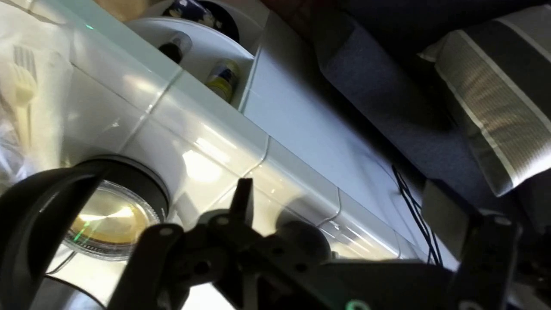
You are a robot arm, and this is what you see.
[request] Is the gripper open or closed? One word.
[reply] Open
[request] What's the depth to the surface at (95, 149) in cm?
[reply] 43.9 centimetres
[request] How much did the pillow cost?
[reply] Can't tell from a photo.
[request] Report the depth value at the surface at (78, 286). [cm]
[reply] 62.8 centimetres
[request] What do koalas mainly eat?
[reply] Koalas mainly eat eucalyptus leaves.
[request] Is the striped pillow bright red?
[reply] No, it isn't red.
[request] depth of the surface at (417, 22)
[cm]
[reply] 77.1 centimetres
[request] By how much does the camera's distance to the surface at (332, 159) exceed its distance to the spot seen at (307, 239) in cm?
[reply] 15.1 centimetres
